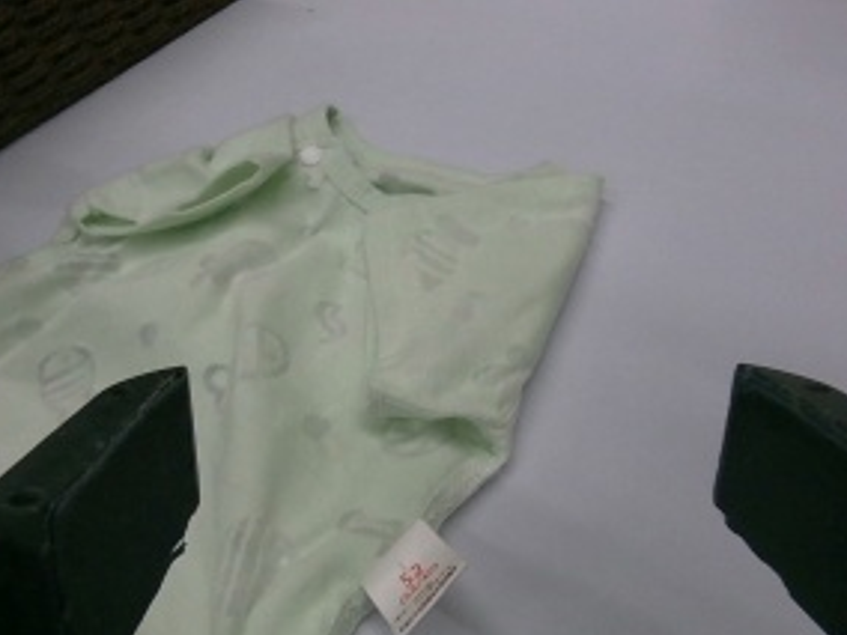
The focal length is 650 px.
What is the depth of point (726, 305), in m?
0.192
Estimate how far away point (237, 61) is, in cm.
35.8
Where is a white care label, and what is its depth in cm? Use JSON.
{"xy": [410, 579], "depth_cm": 14.8}
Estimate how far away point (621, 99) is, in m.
0.269
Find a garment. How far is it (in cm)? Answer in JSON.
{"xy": [311, 266], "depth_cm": 23.5}
